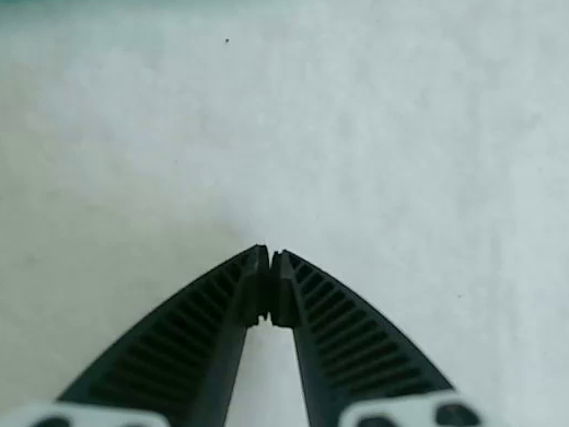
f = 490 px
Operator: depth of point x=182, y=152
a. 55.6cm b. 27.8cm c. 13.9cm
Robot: c
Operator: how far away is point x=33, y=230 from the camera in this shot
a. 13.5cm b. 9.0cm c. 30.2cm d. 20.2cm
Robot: a
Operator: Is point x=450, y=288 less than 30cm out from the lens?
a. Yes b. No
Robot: a
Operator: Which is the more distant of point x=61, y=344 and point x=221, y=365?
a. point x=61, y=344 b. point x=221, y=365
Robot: a
